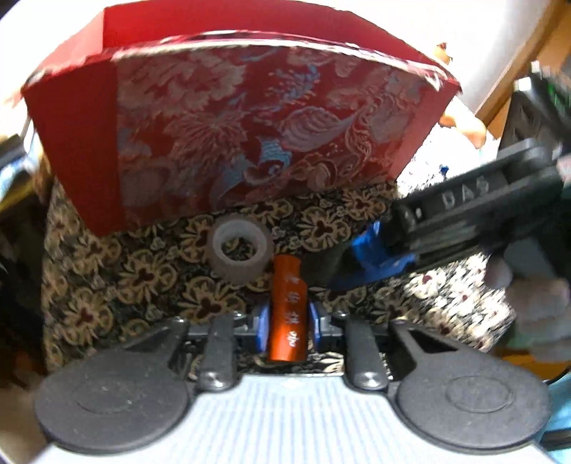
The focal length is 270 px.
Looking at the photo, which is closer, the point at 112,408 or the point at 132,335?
the point at 112,408

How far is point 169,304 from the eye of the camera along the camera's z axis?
0.142 metres

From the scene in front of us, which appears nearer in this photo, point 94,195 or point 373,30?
point 94,195

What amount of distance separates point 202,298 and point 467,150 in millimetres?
384

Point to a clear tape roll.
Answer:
[241,253]

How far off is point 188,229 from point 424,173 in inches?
9.94

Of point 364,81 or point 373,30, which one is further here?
point 373,30

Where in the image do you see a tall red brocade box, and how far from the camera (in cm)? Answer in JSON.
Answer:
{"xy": [249, 125], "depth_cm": 12.9}

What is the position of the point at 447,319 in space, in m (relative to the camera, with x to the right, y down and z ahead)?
(0.125, 0.068, 0.182)

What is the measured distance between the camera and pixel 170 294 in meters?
0.146

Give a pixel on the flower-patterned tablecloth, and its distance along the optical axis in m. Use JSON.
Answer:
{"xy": [106, 285], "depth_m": 0.136}

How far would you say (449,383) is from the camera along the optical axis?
52 millimetres

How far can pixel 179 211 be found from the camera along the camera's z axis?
0.166 metres

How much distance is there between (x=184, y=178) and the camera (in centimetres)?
14.4

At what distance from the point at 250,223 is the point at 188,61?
4.11 inches

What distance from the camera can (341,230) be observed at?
0.201 m

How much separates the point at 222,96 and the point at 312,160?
84mm

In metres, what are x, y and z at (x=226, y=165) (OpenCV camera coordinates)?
(-0.039, -0.041, 0.150)

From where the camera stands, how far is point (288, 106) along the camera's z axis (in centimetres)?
12.8

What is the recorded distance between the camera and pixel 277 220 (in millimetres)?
193
